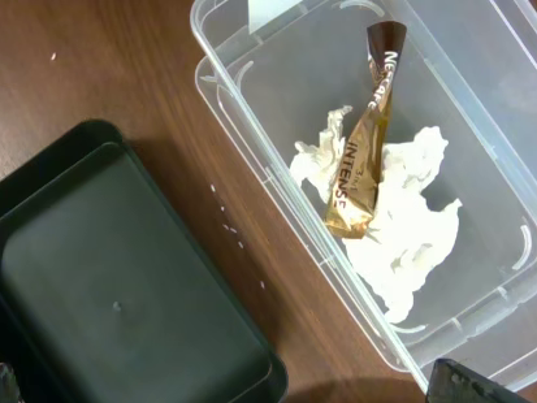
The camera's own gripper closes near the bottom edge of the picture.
If the gripper moves 50 cm in the direction it points, is it still short of the white tissue at (406, 245), or not? (Y/N) Answer: N
how much to nudge the hand left or right for the brown stick packet at (349, 215)
A rough figure will do. Reply in plain English. Answer: It comes to 10 cm right.
Ignoring left-right and up-down, how far ahead of the fingers along the tool axis is the brown stick packet at (349, 215)? A rough figure will do. Reply in plain English. Answer: Roughly 24 cm.
How far must the arm move sideways so the gripper is aligned with the white tissue at (406, 245)? A rough figure will do. Reply in plain English. Answer: Roughly 14 cm right.
How much approach distance remains between the fingertips and the shallow black tray at (94, 298)? A rough figure will do. Reply in plain English. Answer: Still 24 cm.
I need to center on the shallow black tray at (94, 298). Shift left or right? Reply in plain English. Answer: Hmm, left.
